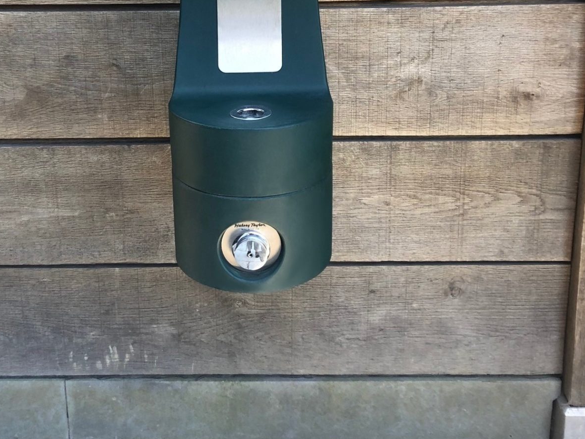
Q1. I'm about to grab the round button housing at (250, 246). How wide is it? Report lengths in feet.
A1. 0.4

